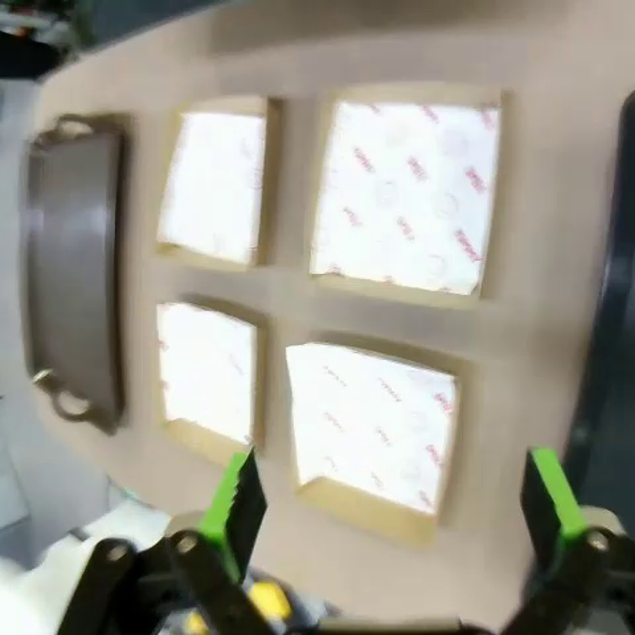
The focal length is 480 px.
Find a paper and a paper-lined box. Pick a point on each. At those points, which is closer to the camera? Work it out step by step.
Paper: at (409, 168), depth ≈ 32.8 cm
Paper-lined box: at (217, 191), depth ≈ 40.8 cm
Depths: 32.8 < 40.8
Closer to the camera: paper
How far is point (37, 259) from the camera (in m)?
0.593
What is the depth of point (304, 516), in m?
0.433
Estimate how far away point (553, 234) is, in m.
0.294
